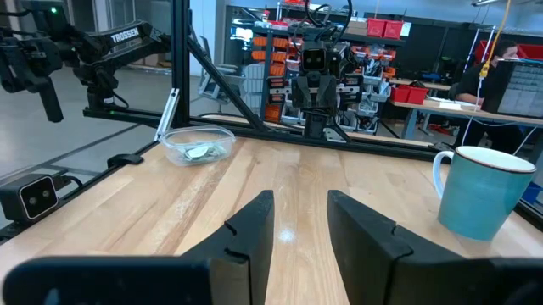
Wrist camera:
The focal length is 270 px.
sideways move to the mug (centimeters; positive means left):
-27.8
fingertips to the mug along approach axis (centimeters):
23.4
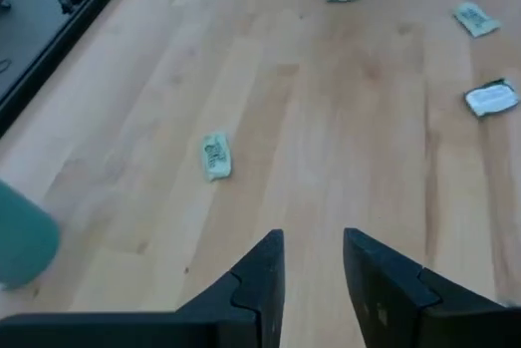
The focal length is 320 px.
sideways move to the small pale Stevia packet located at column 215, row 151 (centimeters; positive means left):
7.8
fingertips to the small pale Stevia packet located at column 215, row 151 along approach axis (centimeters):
22.4
